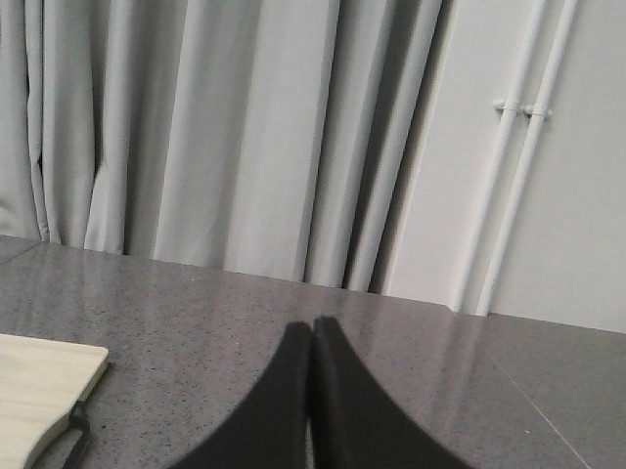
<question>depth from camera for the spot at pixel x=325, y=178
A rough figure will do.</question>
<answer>about 0.77 m</answer>
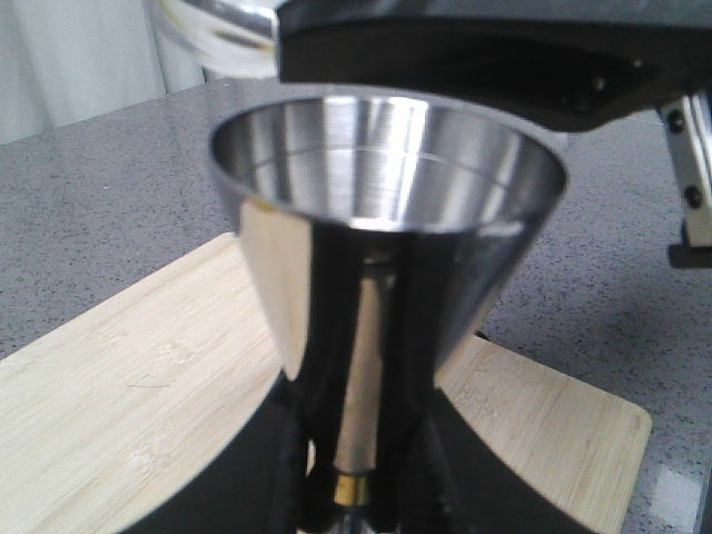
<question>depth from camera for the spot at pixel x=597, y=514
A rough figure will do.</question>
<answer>about 0.21 m</answer>
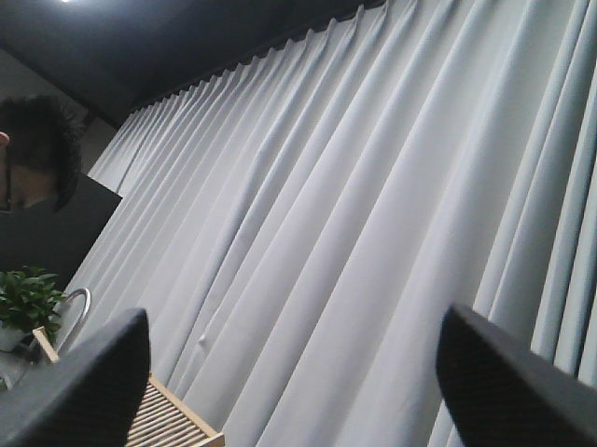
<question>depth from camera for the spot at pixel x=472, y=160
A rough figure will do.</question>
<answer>about 0.86 m</answer>
